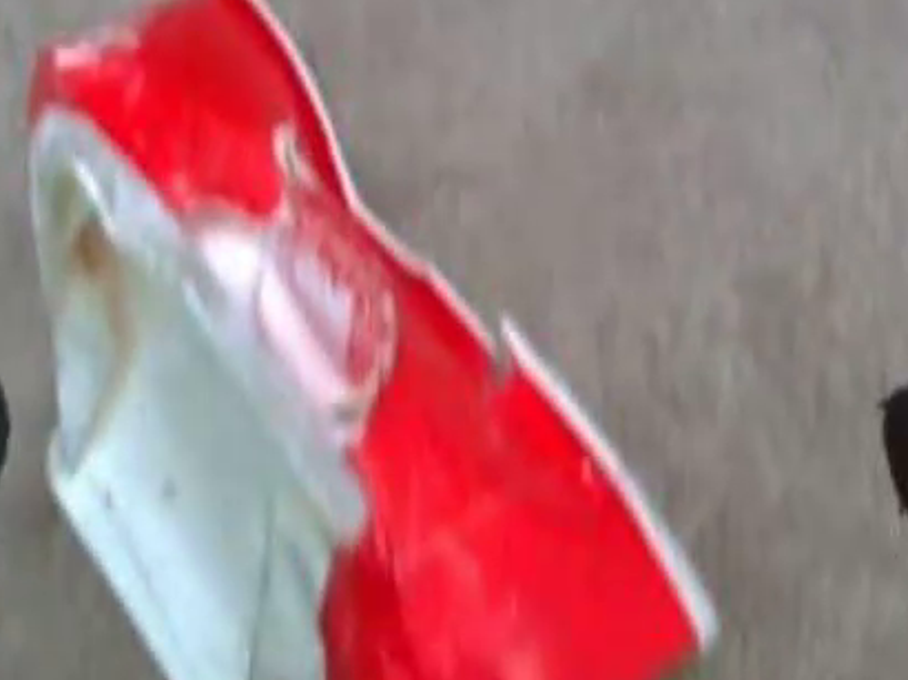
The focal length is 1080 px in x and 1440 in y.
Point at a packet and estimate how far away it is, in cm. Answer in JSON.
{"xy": [337, 446], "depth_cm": 18.2}
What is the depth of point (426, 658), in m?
0.183
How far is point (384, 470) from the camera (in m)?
0.185
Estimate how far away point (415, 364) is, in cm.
19.6
